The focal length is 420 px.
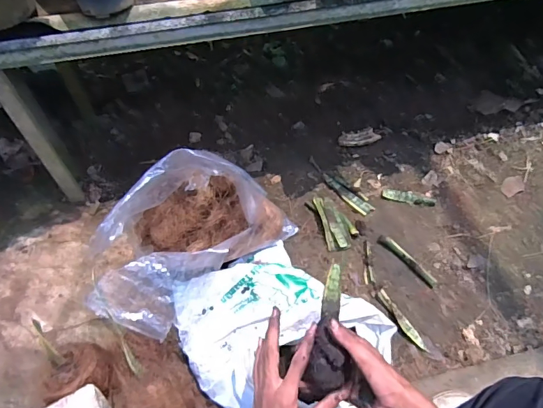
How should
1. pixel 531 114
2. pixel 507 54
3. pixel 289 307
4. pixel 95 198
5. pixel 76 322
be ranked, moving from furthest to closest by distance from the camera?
pixel 507 54
pixel 531 114
pixel 95 198
pixel 76 322
pixel 289 307

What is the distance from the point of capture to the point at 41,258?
0.964 m

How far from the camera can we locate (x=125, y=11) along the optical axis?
2.611 ft

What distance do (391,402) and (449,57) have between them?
123.4 centimetres

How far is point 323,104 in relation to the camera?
1320mm

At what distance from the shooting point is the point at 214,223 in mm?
798

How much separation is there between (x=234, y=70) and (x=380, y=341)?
99.7 cm

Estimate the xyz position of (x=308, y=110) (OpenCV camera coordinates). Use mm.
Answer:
(116, -291, 1314)

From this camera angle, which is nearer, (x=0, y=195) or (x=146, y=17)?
(x=146, y=17)

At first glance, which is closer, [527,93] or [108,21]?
[108,21]

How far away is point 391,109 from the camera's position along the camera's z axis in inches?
52.11

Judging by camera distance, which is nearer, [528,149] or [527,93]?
[528,149]

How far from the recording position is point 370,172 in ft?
3.550

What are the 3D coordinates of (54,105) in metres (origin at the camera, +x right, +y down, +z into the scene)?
(-0.694, -0.314, 1.349)

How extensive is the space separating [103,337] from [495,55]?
4.640 ft

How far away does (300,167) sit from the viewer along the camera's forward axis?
1.106 metres

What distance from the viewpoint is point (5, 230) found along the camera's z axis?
1.025 m

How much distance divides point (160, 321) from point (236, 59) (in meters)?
0.994

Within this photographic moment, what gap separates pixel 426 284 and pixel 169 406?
0.541 meters

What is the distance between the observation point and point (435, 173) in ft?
3.500

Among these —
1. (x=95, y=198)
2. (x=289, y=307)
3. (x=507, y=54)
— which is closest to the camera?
(x=289, y=307)

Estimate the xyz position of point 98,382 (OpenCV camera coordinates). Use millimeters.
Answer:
(-298, 307, 726)

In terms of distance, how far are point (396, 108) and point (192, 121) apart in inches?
25.16
